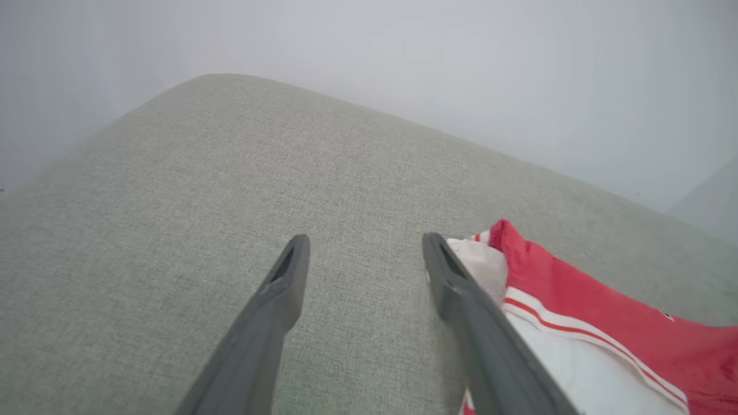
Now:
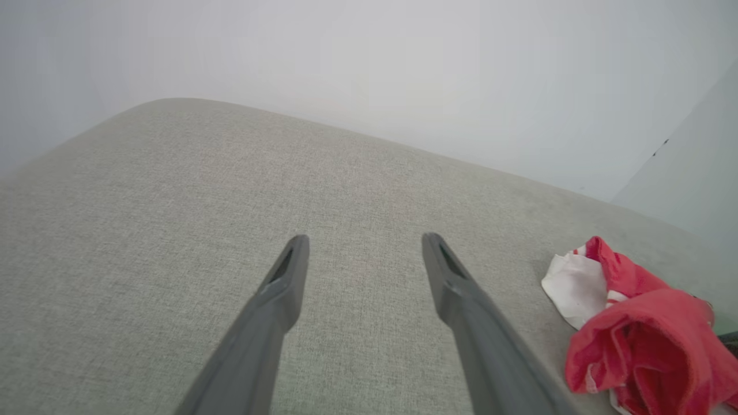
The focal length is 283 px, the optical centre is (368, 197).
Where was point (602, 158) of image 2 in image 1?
[666, 165]
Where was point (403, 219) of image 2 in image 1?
[460, 226]
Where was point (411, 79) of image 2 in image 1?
[468, 65]
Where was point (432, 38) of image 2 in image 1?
[497, 21]
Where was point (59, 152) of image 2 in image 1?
[118, 130]
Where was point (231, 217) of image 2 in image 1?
[288, 212]
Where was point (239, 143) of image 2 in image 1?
[291, 129]
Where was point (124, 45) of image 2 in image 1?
[176, 16]
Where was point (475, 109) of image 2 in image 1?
[533, 102]
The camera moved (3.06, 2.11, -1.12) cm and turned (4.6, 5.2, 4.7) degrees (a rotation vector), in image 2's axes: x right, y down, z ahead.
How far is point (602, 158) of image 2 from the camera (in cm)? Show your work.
Same point in image 1: (666, 165)
Lens distortion: too large to triangulate
Depth by eye: about 66.5 cm
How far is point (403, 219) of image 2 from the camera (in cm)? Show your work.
Same point in image 1: (460, 226)
Lens distortion: small
With the camera's turn undone = (460, 226) rotated by (-4.6, -5.2, -4.7) degrees = (436, 242)
Disparity in x = 436 - 403 = 33 px
Pixels from centre = 436 - 368 = 68 px
Depth = (focal length * move right - pixels from centre * move ahead) / disparity = (283 * 3.06 - 68 * (-1.12)) / 33 = (865.98 - (-76.16)) / 33 = 942.14 / 33 = 28.5 cm
